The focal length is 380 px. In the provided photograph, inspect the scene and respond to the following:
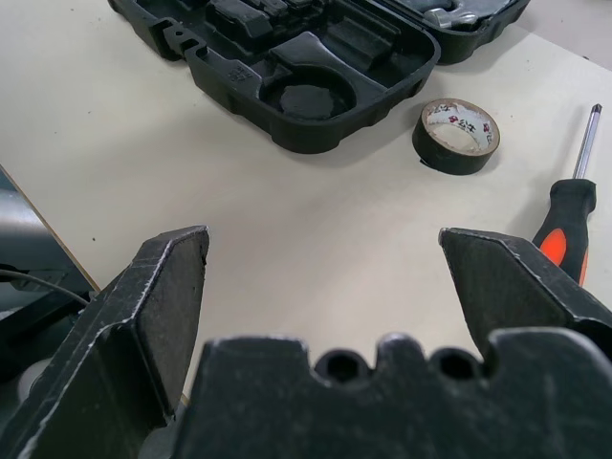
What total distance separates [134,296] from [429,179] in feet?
0.690

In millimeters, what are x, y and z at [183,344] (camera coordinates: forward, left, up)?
(75, 24, -23)

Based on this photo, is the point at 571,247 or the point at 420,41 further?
the point at 420,41

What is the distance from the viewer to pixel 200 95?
0.832 feet

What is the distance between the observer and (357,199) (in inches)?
8.73

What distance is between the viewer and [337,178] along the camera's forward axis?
23.0 centimetres

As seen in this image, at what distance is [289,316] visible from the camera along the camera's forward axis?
0.174 metres

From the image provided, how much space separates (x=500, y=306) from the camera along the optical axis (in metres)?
0.075

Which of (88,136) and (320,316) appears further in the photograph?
(88,136)

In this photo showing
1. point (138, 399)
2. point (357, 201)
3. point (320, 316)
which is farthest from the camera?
point (357, 201)

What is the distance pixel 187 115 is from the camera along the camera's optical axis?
9.57 inches

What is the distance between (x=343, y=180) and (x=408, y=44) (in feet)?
0.410

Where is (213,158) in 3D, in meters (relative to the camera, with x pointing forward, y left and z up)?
(0.228, 0.053, 0.042)

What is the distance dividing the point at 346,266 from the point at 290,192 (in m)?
0.056

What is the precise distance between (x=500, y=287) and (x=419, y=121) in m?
0.190

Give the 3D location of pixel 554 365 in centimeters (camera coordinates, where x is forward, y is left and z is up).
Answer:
(5.0, -3.4, -1.9)

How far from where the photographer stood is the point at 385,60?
10.90 inches

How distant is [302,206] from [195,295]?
0.438 ft

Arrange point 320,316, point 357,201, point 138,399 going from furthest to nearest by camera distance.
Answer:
1. point 357,201
2. point 320,316
3. point 138,399

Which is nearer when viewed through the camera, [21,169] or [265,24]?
[21,169]

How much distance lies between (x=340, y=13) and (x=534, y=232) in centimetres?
20.9

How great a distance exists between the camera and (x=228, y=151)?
23.2 centimetres

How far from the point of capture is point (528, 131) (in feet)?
0.875
